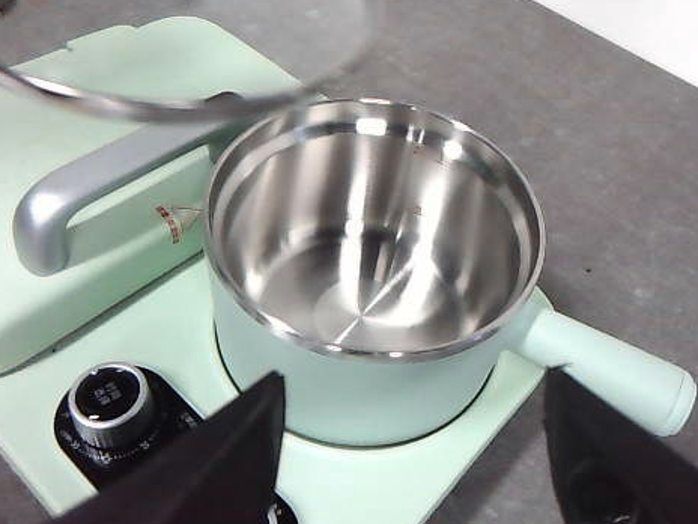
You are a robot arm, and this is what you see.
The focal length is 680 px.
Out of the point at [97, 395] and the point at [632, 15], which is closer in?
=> the point at [97, 395]
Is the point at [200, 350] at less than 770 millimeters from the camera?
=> yep
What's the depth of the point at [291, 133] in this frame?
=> 341 millimeters
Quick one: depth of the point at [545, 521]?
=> 368 millimeters
